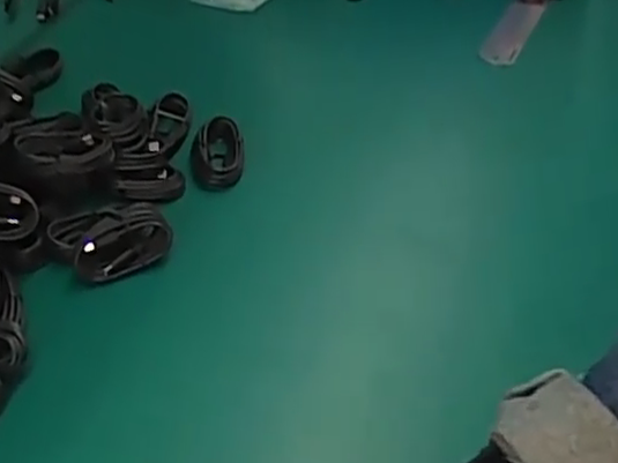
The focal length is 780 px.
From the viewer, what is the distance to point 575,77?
3.195 ft

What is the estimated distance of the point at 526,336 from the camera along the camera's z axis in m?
1.21

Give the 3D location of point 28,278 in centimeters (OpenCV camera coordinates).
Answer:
(-20.5, 3.4, 54.9)

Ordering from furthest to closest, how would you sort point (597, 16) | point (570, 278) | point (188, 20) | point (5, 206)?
point (570, 278)
point (597, 16)
point (188, 20)
point (5, 206)

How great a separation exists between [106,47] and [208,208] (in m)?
0.28

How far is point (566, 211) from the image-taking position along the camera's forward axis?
112.4 centimetres

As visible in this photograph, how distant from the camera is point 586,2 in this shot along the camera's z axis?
3.018ft

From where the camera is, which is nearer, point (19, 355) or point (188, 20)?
point (19, 355)

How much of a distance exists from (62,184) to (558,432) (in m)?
0.40

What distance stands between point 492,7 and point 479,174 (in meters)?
0.21

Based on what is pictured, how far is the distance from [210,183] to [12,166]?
0.16 m

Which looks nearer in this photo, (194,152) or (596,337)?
(194,152)

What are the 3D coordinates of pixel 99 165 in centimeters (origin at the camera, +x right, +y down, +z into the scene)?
(-16.2, -5.1, 59.1)

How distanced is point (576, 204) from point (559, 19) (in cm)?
31.3

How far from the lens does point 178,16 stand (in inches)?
33.95

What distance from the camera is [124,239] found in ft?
1.88

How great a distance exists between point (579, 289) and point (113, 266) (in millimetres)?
851

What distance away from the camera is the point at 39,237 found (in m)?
0.56

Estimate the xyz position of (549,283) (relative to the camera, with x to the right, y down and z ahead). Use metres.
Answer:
(0.349, 0.077, 1.174)

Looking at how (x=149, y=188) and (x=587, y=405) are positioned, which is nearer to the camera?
(x=587, y=405)

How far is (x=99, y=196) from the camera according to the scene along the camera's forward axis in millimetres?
610

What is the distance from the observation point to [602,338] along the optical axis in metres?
1.26

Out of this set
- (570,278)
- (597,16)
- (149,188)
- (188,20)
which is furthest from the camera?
(570,278)
